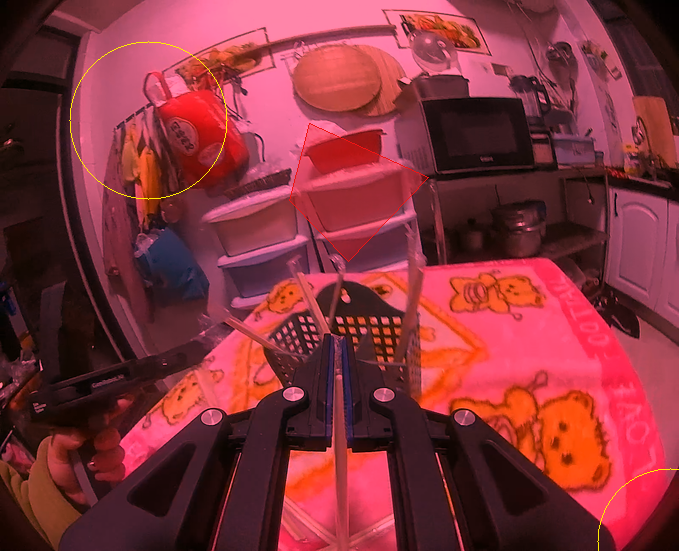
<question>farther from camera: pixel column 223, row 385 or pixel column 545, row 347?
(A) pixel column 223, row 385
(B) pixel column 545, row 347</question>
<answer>A</answer>
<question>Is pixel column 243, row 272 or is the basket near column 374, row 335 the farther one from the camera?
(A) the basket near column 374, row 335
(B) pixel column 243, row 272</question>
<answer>B</answer>
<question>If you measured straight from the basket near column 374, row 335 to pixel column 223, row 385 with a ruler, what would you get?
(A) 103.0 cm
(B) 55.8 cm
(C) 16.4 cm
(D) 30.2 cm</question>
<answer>D</answer>
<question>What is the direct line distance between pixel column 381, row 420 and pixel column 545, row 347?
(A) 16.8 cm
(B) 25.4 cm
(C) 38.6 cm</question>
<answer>C</answer>
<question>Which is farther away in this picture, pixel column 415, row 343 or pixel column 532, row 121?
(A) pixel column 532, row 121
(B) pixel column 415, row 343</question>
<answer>A</answer>
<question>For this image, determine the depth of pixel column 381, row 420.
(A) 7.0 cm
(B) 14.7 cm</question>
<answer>A</answer>
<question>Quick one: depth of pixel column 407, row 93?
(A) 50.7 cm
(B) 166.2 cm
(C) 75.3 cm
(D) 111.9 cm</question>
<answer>C</answer>
